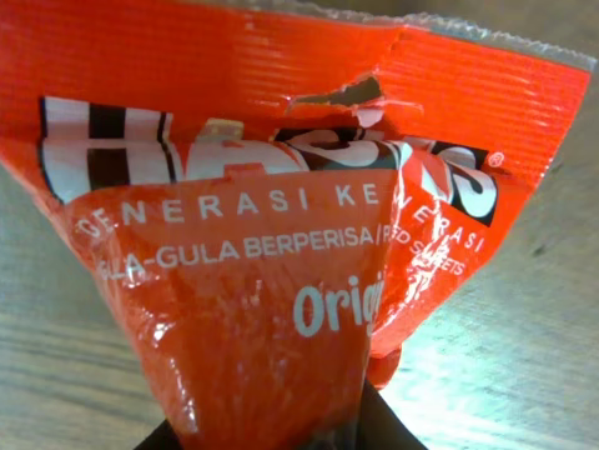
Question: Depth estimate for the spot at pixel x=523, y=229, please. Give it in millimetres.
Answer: 145

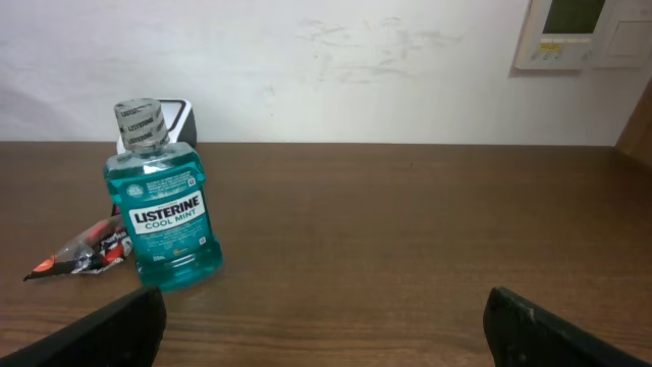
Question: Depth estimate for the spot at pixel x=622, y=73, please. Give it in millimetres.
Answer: 590

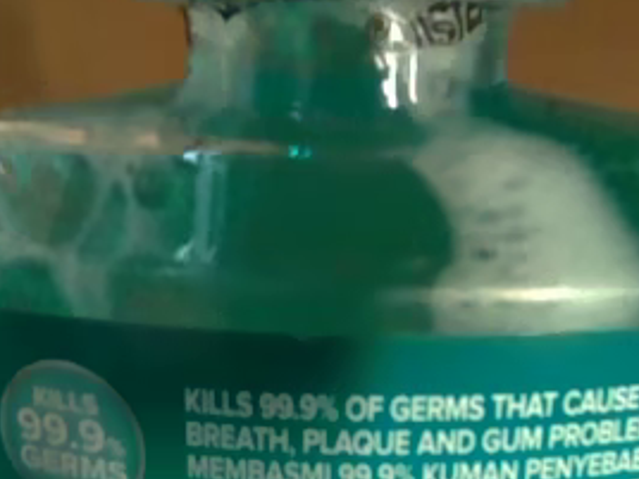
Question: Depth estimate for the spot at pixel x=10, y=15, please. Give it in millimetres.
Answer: 266

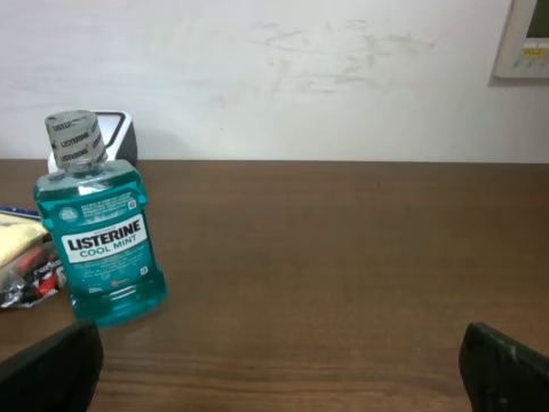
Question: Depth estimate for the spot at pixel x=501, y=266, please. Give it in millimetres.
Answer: 390

